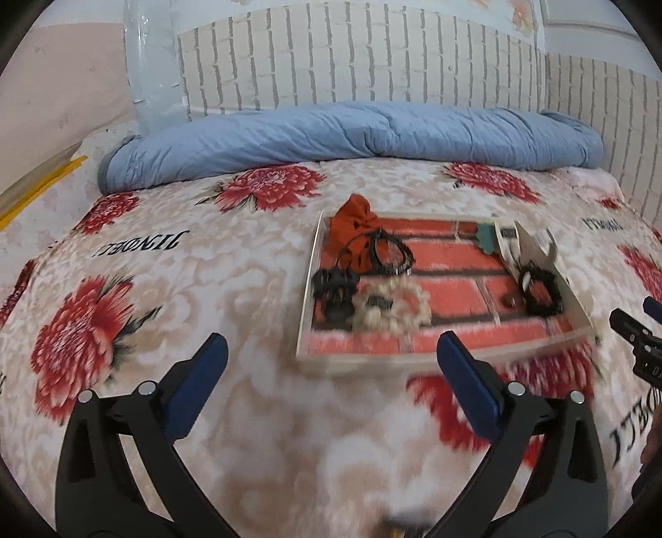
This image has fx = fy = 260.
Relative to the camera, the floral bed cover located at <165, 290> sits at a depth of 29.5 cm.
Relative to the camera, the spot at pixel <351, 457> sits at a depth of 15.1 cm.
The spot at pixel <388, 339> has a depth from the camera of 23.2 cm.
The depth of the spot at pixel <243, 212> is 45.1 cm.
